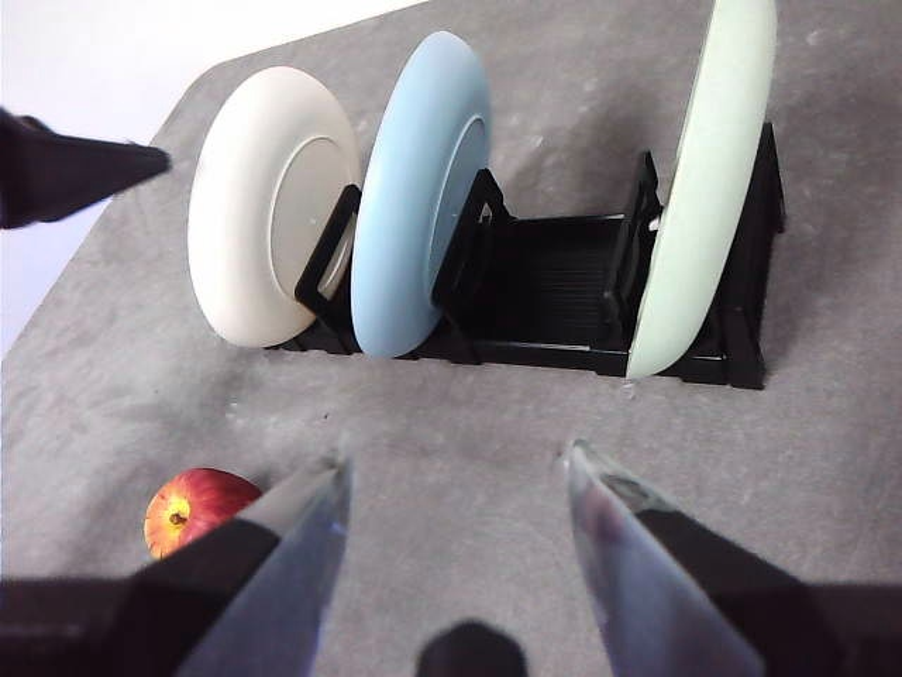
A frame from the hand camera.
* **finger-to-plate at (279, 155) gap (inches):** 13.1
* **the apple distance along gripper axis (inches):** 9.1
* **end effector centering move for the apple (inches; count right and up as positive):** [-6.5, -6.8]
